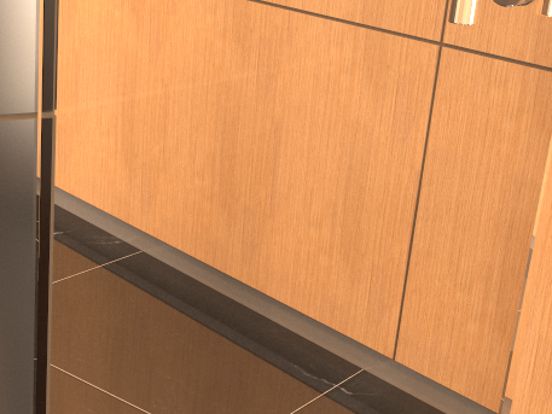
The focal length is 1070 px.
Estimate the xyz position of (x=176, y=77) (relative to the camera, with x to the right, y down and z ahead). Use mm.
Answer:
(-126, -164, 1360)

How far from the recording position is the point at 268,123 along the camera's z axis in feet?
4.10

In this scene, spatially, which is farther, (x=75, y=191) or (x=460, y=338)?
(x=75, y=191)

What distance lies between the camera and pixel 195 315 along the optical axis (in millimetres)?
1413

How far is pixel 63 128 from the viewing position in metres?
1.57

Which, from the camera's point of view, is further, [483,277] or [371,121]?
[371,121]

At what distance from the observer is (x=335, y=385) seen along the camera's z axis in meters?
1.24

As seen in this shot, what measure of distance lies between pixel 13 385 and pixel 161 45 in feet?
2.29

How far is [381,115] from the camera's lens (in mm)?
1126

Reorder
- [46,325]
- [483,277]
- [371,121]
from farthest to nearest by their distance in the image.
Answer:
1. [46,325]
2. [371,121]
3. [483,277]

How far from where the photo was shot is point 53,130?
159cm

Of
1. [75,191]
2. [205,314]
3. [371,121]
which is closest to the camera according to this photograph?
[371,121]

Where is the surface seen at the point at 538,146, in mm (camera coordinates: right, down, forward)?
(238, -55, 996)

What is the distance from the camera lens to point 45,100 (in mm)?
1598

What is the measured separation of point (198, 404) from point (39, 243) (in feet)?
1.38

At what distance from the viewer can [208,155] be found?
4.40ft

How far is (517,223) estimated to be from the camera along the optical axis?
1.03m

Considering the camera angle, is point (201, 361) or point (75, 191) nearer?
point (201, 361)

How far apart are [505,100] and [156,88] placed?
1.75 ft

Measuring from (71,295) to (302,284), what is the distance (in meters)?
0.52

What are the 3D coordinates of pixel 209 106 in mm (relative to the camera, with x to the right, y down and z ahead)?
(-82, -124, 1323)

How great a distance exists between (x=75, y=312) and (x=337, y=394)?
0.55 meters

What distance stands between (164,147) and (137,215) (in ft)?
0.40
